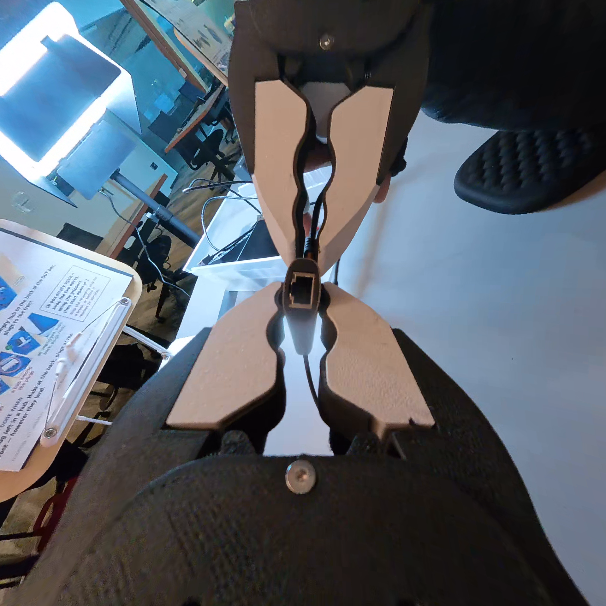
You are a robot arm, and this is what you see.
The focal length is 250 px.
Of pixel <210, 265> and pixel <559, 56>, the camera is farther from pixel <210, 265>.
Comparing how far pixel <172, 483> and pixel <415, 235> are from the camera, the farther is pixel <415, 235>.
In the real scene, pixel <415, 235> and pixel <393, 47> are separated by 26 cm, point to point.
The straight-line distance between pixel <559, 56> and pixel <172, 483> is 34 cm.
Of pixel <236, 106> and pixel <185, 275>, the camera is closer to pixel <236, 106>.
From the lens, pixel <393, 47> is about 11 cm away.
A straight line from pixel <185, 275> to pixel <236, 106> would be 259 cm long.
